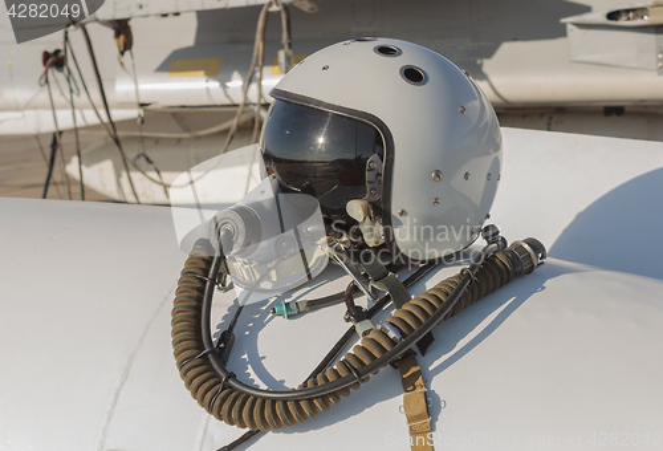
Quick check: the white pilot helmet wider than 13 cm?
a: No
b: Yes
b
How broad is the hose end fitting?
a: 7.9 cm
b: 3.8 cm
b
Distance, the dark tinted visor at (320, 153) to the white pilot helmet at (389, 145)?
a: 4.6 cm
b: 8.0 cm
b
